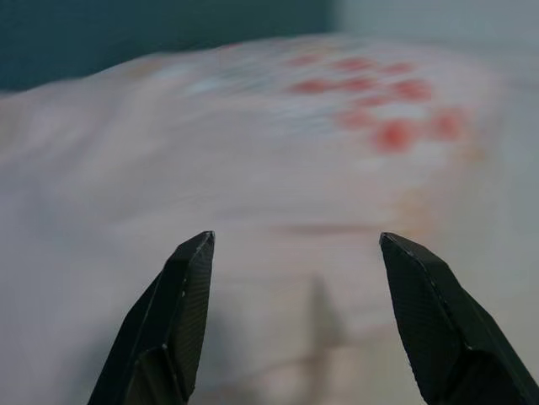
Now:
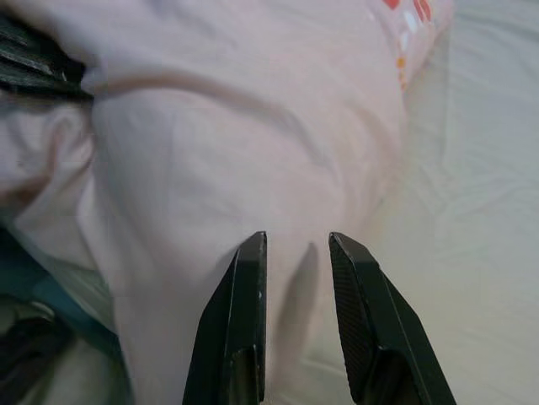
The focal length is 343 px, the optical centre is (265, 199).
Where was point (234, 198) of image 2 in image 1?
hidden
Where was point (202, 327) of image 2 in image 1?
on the gripper
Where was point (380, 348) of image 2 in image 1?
on the gripper
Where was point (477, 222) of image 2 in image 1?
hidden
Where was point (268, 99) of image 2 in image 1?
hidden
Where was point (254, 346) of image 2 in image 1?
on the gripper
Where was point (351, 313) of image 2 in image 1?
on the gripper
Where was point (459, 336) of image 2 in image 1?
out of view
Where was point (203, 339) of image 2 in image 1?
on the gripper
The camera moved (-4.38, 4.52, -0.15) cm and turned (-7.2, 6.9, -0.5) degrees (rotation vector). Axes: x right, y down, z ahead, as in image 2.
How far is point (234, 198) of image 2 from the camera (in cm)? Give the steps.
Same point in image 1: hidden, so can't triangulate
Estimated depth: about 12.4 cm
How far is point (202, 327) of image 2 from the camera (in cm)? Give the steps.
Same point in image 1: it moves with the camera, so can't triangulate
Estimated depth: about 7.3 cm
